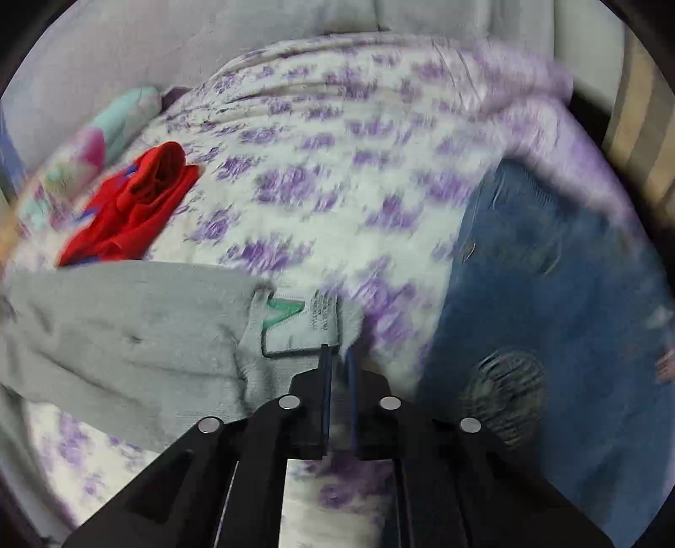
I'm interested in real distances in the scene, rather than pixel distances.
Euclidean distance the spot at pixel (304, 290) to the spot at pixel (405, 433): 111 mm.
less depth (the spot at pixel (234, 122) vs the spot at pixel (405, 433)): The spot at pixel (405, 433).
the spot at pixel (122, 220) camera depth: 191 mm.
